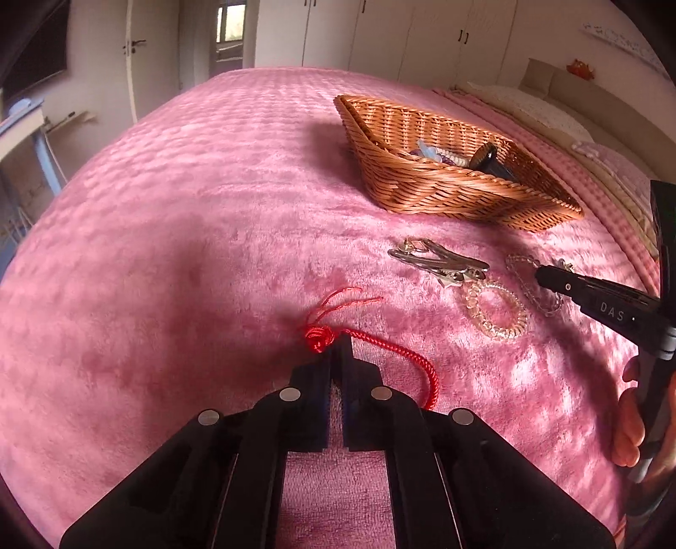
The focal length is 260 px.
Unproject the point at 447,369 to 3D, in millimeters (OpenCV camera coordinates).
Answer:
(58, 47, 122)

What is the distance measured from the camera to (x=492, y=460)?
0.047 meters

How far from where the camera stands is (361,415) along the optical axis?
73mm

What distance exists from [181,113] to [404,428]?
0.554 metres

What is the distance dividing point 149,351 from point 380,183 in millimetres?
184

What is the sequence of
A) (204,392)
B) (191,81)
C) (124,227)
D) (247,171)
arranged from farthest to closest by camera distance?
(191,81) → (247,171) → (124,227) → (204,392)

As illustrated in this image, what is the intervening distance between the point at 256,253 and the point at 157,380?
0.094m

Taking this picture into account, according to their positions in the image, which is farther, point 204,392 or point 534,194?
point 534,194

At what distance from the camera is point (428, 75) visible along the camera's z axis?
1.547 meters

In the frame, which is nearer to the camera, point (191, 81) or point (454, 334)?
point (454, 334)

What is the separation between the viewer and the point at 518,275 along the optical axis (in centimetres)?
18.3

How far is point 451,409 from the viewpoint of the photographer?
0.357 feet

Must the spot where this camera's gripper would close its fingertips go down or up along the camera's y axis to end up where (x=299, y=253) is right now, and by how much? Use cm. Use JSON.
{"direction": "up", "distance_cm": 5.1}

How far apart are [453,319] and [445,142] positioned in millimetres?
269

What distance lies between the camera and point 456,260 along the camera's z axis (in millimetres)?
176

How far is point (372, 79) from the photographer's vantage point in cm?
87.9

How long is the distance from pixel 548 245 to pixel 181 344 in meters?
0.361

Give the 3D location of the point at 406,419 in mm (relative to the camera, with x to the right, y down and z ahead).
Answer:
(20, 41, 66)

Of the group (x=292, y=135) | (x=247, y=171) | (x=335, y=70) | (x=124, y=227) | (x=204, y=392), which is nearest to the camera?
(x=204, y=392)

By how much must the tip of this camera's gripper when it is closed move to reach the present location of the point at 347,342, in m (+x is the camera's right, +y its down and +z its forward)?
(0.004, -0.007, -0.017)

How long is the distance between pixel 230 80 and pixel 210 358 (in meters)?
0.950

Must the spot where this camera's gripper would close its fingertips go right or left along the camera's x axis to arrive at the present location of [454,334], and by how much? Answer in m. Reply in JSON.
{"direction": "right", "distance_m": 0.067}

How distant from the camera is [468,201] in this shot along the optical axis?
196 mm

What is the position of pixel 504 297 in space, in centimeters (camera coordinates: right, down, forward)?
(12.4, 1.3, 16.4)

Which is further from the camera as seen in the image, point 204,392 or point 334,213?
point 334,213

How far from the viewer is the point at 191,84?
93.53 inches

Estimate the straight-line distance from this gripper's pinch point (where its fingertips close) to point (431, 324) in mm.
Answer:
55
